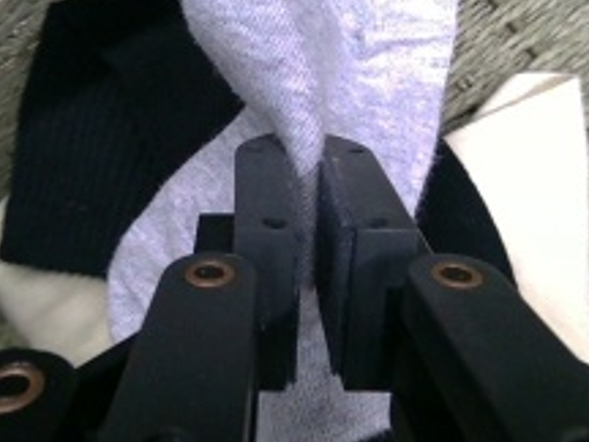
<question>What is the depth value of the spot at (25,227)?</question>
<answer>The distance from the camera to the spot at (25,227) comes out to 0.162 meters.</answer>
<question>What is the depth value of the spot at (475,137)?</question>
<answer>The distance from the camera to the spot at (475,137) comes out to 0.176 meters.</answer>
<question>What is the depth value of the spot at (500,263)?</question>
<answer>The distance from the camera to the spot at (500,263) comes out to 0.167 meters.</answer>
